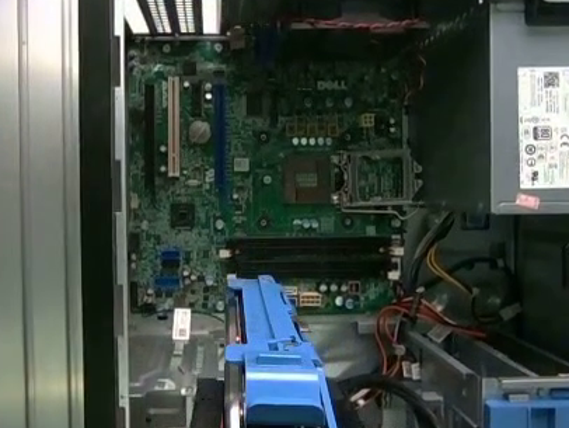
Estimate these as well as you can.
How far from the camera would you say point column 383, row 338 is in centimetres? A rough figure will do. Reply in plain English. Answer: The range from the camera to point column 383, row 338 is 51 centimeters.
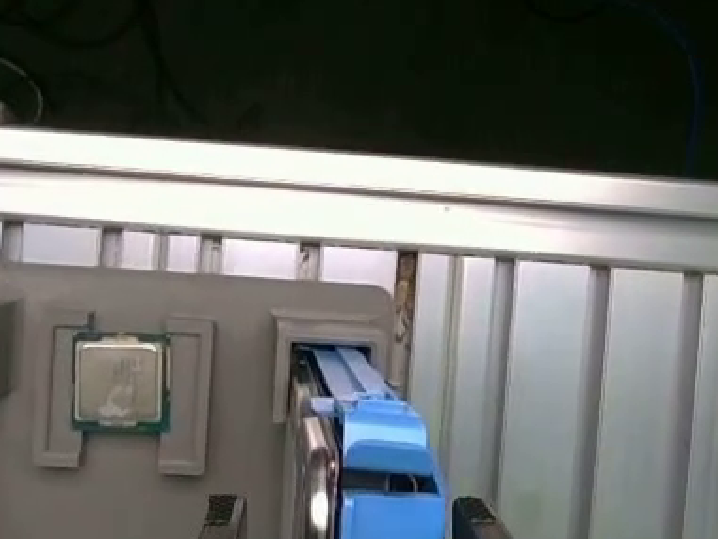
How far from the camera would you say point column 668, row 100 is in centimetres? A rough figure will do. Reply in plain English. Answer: The range from the camera to point column 668, row 100 is 120 centimeters.
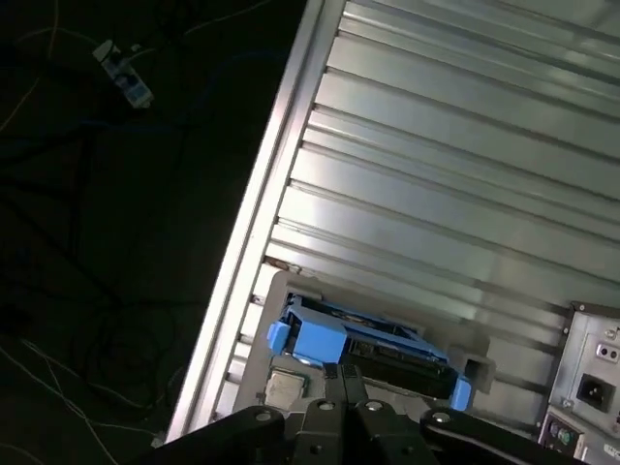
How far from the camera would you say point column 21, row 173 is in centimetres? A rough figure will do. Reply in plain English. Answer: The range from the camera to point column 21, row 173 is 119 centimeters.
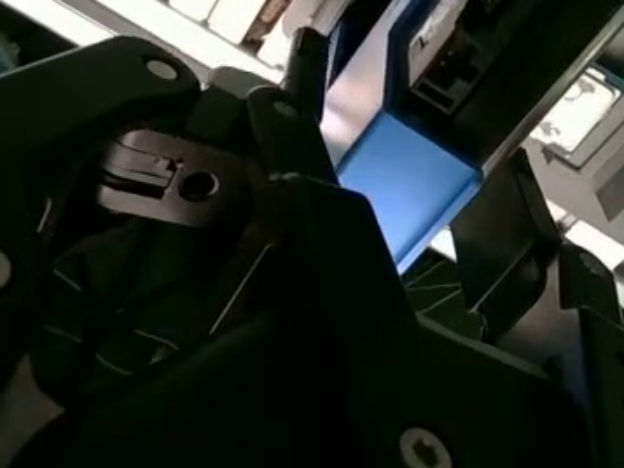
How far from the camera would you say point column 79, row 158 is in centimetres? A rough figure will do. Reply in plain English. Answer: The range from the camera to point column 79, row 158 is 9 centimeters.
